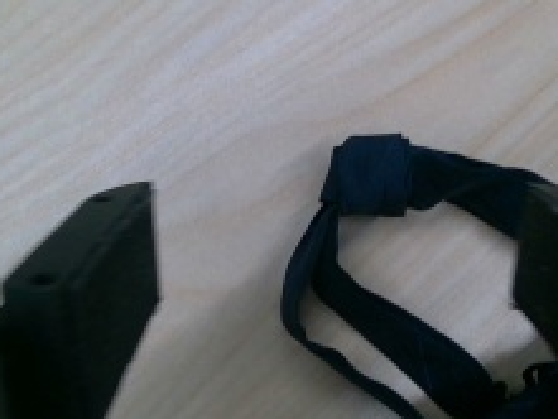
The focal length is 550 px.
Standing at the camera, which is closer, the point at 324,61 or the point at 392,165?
the point at 392,165

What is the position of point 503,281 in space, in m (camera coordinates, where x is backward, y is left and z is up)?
(-0.145, -0.061, -0.020)

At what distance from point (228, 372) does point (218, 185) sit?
0.049m

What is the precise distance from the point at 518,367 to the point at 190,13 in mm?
132

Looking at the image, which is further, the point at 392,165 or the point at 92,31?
the point at 92,31

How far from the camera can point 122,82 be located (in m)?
0.153

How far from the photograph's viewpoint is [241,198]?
148mm

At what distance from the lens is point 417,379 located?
138mm

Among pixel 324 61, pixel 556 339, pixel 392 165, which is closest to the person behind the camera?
pixel 556 339

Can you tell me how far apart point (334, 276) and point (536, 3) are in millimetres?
102

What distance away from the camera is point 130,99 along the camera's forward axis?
5.99 inches

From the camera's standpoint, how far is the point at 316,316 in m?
0.143

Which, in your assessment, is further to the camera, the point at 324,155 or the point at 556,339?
the point at 324,155

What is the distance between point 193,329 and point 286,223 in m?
0.037

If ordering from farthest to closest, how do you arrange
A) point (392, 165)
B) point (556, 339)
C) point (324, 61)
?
point (324, 61) > point (392, 165) > point (556, 339)

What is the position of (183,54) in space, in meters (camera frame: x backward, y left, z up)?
(-0.155, 0.026, 0.043)

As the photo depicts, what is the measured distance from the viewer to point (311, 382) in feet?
0.460

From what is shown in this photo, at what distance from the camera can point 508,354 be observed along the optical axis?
14.2cm

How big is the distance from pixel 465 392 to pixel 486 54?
0.094 meters

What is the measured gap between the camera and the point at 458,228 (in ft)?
0.484

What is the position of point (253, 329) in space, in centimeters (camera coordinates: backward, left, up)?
(-14.2, 0.6, -3.1)

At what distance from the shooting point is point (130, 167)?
5.86 inches
